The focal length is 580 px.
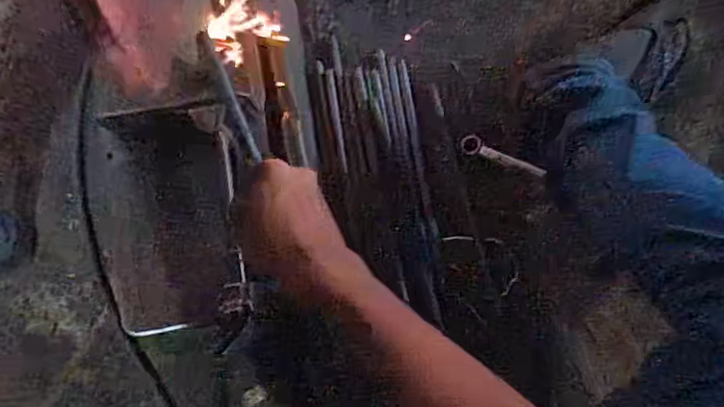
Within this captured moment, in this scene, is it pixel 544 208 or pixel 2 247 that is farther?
pixel 2 247

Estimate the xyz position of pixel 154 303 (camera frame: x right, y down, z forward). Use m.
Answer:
(-0.258, 0.126, 0.737)

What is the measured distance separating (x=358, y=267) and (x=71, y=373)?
1.802ft

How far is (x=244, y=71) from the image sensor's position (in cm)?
72.3

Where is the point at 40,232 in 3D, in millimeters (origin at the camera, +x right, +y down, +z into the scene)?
(-429, 39, 804)

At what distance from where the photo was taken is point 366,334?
1.290 ft

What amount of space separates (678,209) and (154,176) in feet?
1.940

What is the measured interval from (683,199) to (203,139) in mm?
531

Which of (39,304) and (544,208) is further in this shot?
(39,304)

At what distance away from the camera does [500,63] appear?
0.746 m

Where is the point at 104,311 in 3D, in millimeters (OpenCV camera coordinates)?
(-339, 143, 783)

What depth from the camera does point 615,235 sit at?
23.68 inches

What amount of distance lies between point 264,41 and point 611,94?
1.358 ft

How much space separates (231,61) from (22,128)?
0.383 m

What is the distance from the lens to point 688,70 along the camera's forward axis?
593mm

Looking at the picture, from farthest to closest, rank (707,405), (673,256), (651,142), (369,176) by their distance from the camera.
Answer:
(369,176), (651,142), (673,256), (707,405)

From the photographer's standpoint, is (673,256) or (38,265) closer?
(673,256)

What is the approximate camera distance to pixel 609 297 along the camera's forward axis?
598 millimetres

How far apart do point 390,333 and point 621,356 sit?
0.318m

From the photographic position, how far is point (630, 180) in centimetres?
59.6

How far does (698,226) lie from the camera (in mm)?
509

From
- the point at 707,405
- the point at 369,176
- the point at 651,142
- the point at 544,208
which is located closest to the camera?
the point at 707,405

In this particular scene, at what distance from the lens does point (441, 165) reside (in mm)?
750
